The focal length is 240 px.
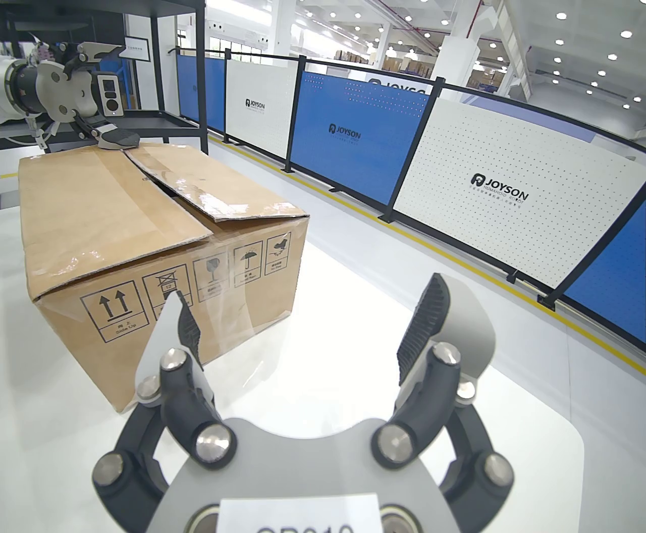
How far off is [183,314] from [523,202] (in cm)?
228.6

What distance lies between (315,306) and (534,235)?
2.12 metres

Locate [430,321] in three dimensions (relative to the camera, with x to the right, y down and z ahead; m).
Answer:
(0.040, 0.019, 0.084)

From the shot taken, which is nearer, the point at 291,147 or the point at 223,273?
the point at 223,273

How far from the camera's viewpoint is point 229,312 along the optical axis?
10.49 inches

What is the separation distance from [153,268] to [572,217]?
232.7 centimetres

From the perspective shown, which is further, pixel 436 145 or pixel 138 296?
pixel 436 145

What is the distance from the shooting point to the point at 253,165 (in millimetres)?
2856

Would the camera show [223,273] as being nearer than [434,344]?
No

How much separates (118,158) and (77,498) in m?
0.36

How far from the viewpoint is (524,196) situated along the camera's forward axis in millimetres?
1666

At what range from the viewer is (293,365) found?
0.31m

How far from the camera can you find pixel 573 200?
1.48 m

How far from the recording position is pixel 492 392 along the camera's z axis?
1.046 feet

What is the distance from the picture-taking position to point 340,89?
234.1 centimetres

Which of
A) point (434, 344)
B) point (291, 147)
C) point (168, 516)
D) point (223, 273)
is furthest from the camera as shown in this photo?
point (291, 147)

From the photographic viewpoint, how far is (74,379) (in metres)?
0.25

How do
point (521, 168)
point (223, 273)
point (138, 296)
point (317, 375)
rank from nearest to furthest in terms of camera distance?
1. point (138, 296)
2. point (223, 273)
3. point (317, 375)
4. point (521, 168)

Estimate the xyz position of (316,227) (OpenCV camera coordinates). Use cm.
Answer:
(0.1, -30.7, 190.4)

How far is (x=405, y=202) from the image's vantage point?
228.1 centimetres

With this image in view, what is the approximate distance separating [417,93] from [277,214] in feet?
7.74

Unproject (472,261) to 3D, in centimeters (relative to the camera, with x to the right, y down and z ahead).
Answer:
(124.2, -4.7, 188.8)

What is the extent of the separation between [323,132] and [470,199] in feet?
5.46
